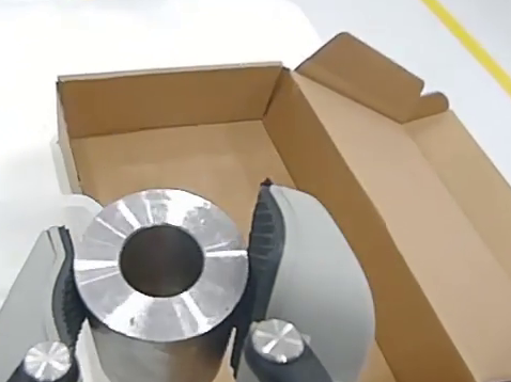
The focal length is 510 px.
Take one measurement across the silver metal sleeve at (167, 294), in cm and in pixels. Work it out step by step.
Physical size: about 3.5 cm
Edges: (89, 319), (247, 270)
Apparent size = sqrt((247 - 89)^2 + (319 - 270)^2) = 165 px
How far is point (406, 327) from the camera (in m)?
0.360
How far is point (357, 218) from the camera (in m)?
0.399
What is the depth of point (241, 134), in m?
0.493
